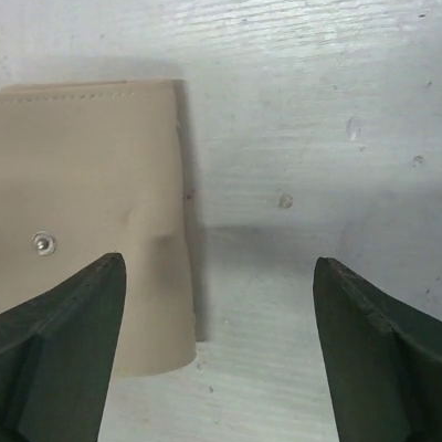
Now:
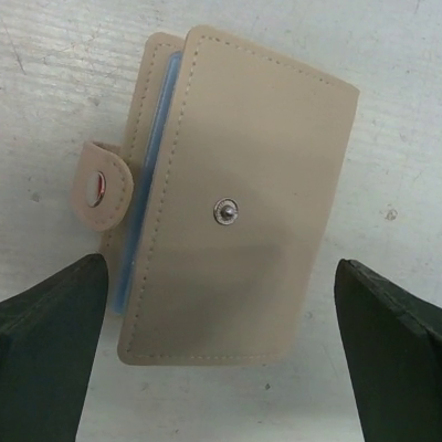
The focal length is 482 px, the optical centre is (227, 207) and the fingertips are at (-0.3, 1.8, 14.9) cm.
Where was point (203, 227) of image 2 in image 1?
[29, 260]
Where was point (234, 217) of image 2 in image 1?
[51, 246]
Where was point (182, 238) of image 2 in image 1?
[14, 274]
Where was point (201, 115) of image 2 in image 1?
out of view
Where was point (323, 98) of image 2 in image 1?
[97, 113]
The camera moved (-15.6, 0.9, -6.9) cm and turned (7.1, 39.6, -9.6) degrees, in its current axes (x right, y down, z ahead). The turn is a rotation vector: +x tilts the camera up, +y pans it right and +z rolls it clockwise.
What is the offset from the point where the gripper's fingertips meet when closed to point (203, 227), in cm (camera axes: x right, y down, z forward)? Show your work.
Match in image 1: (29, 260)
Lens distortion: small
Corrected for the turn = (29, 260) rotated by (-7.1, -39.6, 9.6) degrees = (-724, 291)
Disparity in x = -724 − 203 = -927 px
Pixels from centre = -724 − 227 = -951 px
Depth = (focal length × move right − pixels from centre × move ahead) / disparity = (482 × (-15.6) − (-951) × (-6.9)) / (-927) = (-7519.2 − 6561.9) / (-927) = -14081.1 / (-927) = 15.2 cm
Right of the camera = (x − centre x) × depth / focal length = (203 − 227) × 15.2 / 482 = -0.8 cm
Down from the camera = (y − centre y) × depth / focal length = (227 − 207) × 15.2 / 482 = 0.6 cm
Offset = (right, down, depth) − fingertips = (-0.8, 0.6, 15.2) − (-0.3, 1.8, 14.9) = (-0.5, -1.2, 0.3) cm
Would closing now pinch that exact spot? maybe
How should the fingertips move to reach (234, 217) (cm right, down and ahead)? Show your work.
Match in image 1: (51, 246)
Lens distortion: small
Corrected for the turn = (51, 246) rotated by (-7.1, -39.6, 9.6) degrees = (-629, 268)
Disparity in x = -629 − 234 = -863 px
Pixels from centre = -629 − 227 = -856 px
Depth = (focal length × move right − pixels from centre × move ahead) / disparity = (482 × (-15.6) − (-856) × (-6.9)) / (-863) = (-7519.2 − 5906.4) / (-863) = -13425.6 / (-863) = 15.6 cm
Right of the camera = (x − centre x) × depth / focal length = (234 − 227) × 15.6 / 482 = 0.2 cm
Down from the camera = (y − centre y) × depth / focal length = (217 − 207) × 15.6 / 482 = 0.3 cm
Offset = (right, down, depth) − fingertips = (0.2, 0.3, 15.6) − (-0.3, 1.8, 14.9) = (0.5, -1.5, 0.7) cm
Would closing now pinch that exact spot? no
